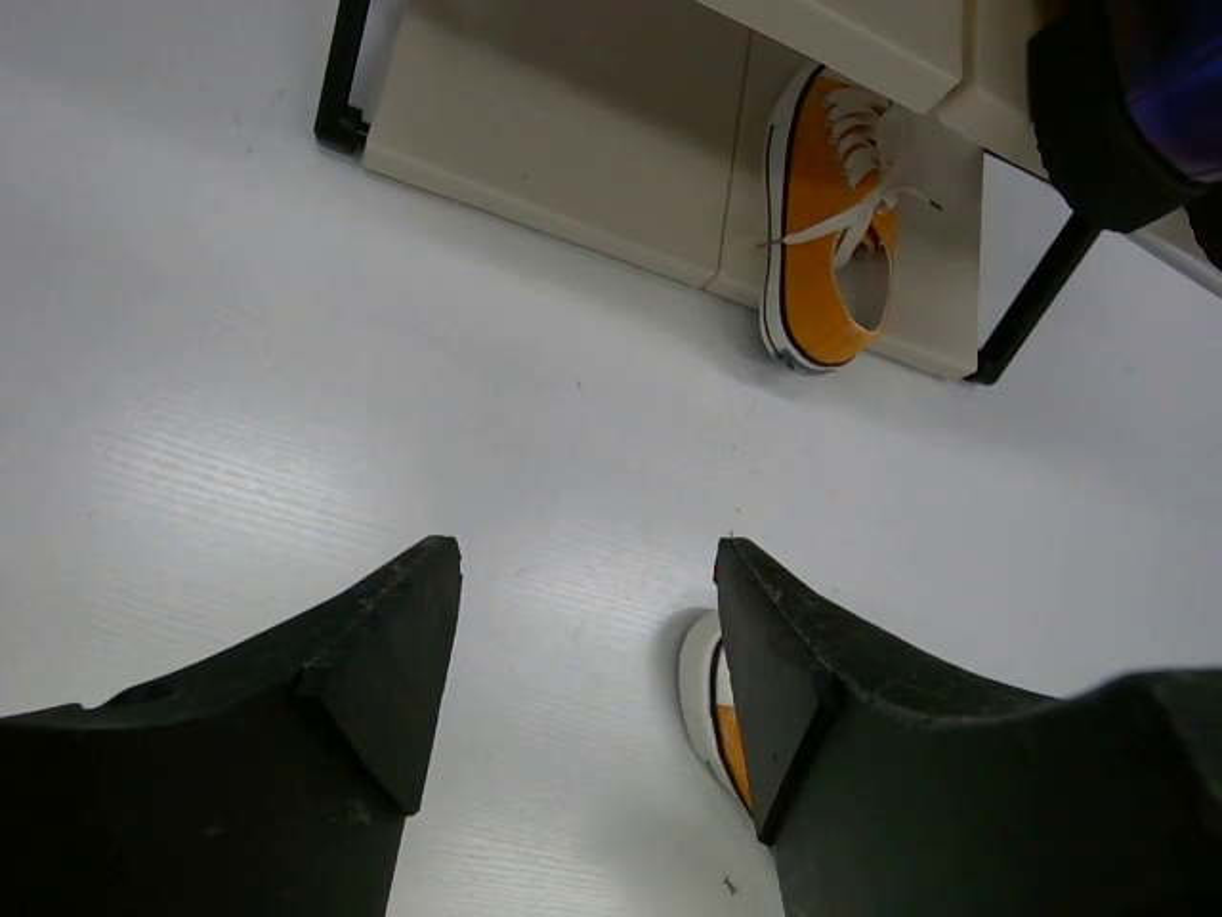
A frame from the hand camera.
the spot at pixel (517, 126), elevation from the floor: 2.8 cm
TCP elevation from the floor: 28.9 cm
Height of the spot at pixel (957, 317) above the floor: 2.7 cm
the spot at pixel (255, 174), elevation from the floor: 0.0 cm
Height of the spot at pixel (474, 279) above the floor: 0.0 cm
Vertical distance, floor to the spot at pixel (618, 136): 2.7 cm
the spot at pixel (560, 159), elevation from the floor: 2.8 cm
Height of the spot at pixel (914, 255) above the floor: 2.7 cm
